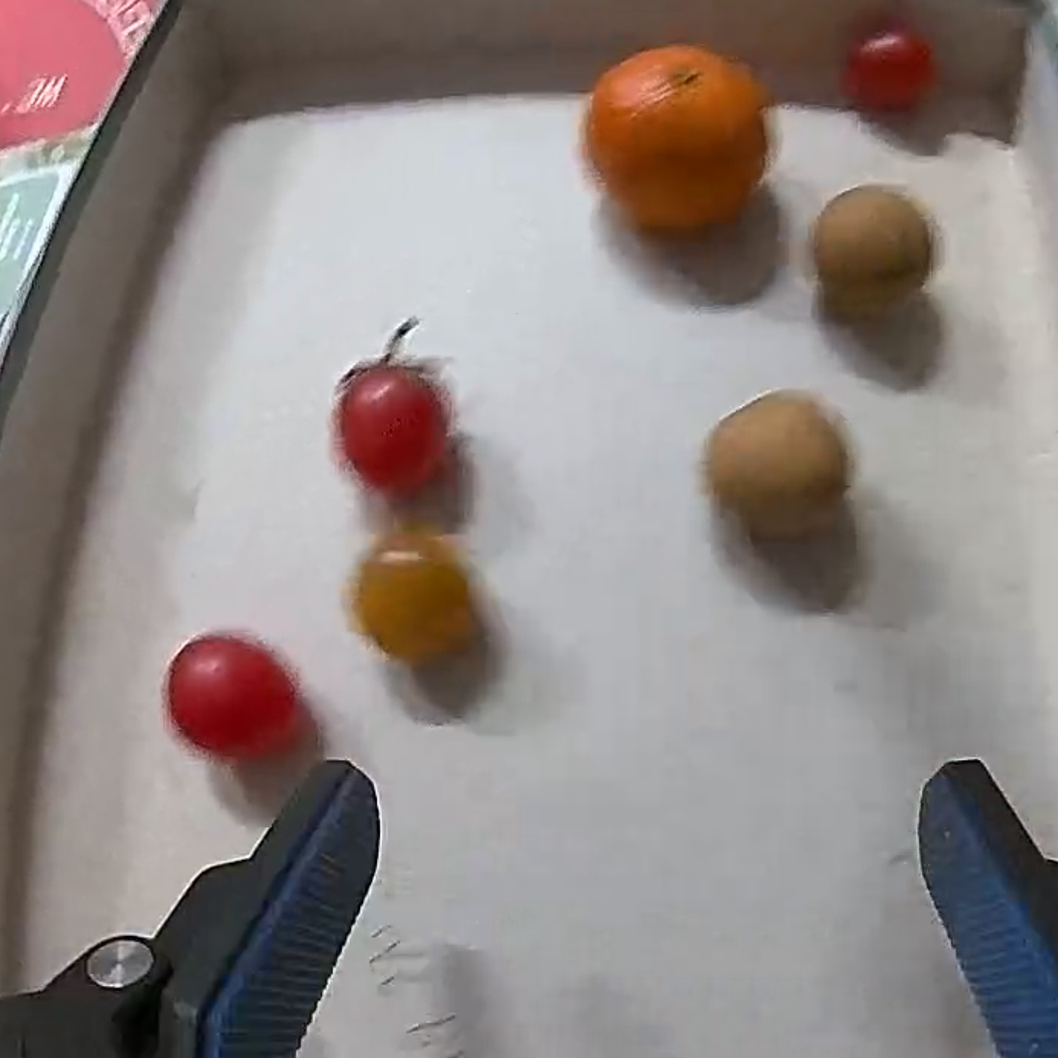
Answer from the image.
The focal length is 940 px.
**Question:** To narrow the gap between the brown fruit at [777, 458] and the red cherry tomato at [226, 693] by nudging only the red cherry tomato at [226, 693], which side of the red cherry tomato at [226, 693] do you touch, left or right, in the camera's view?
**Answer:** left

**Question:** To crop away whatever lies beyond the red cherry tomato at [226, 693], on the side opposite the brown fruit at [777, 458], which edge of the image would you trim, left or right?
**Answer:** left

